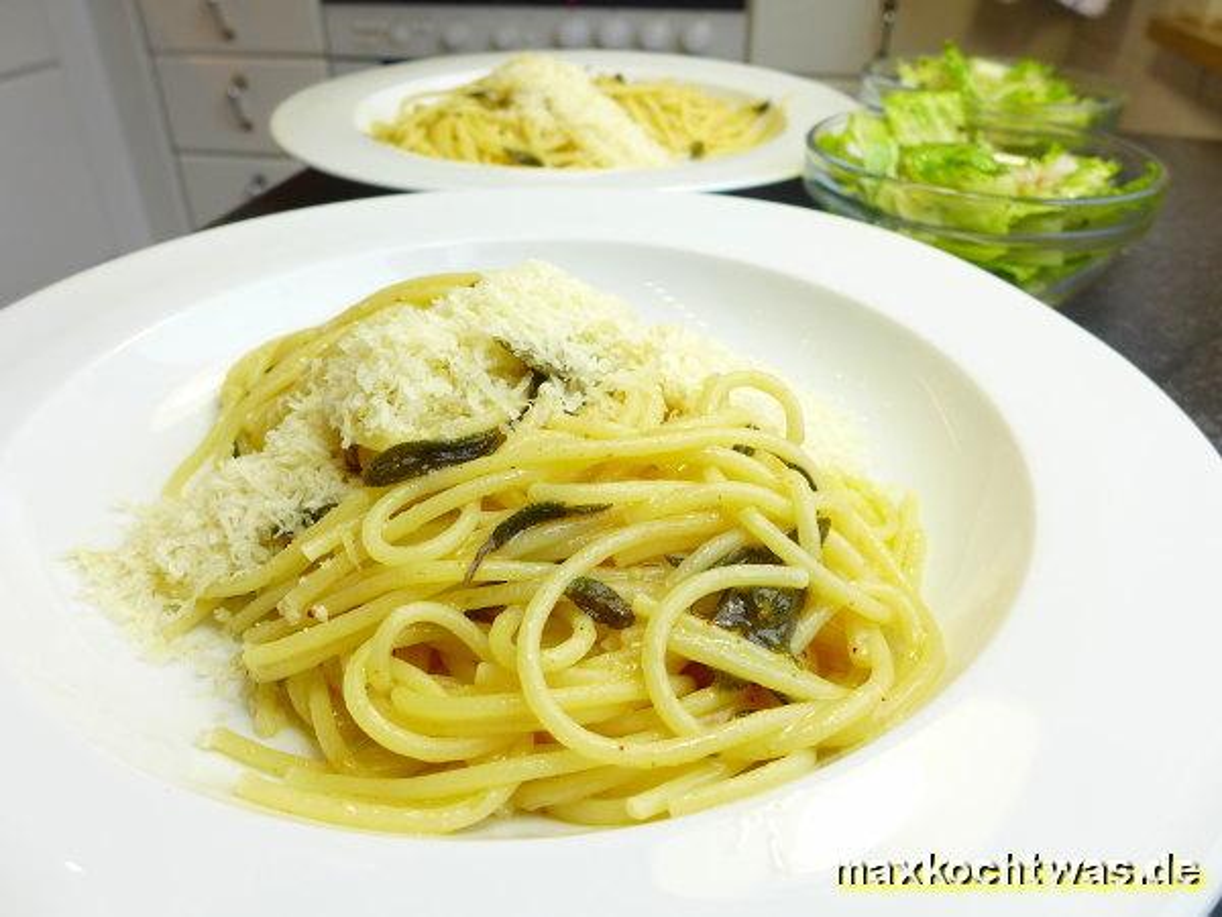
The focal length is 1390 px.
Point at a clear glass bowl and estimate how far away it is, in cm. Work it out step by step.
Pixel: (962, 217)
Edges: (807, 188), (1149, 225)
Size in pixels = sqrt((1149 - 807)**2 + (225 - 188)**2) = 344 px
True size ~ 13.8 cm
Depth = focal length * true size / size in pixels = 1390 * 13.8 / 344 = 55.8 cm
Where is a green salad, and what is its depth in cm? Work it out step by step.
Pixel: (978, 186)
Edges: (815, 141), (1145, 210)
Size in pixels = sqrt((1145 - 815)**2 + (210 - 141)**2) = 337 px
True size ~ 14.2 cm
Depth = focal length * true size / size in pixels = 1390 * 14.2 / 337 = 58.6 cm
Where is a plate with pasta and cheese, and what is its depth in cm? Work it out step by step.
Pixel: (557, 121)
Edges: (271, 125), (850, 104)
Size in pixels = sqrt((850 - 271)**2 + (125 - 104)**2) = 579 px
True size ~ 30.8 cm
Depth = focal length * true size / size in pixels = 1390 * 30.8 / 579 = 73.9 cm
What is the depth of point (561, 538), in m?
0.41
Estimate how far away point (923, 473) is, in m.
0.47
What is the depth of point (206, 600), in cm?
42.4
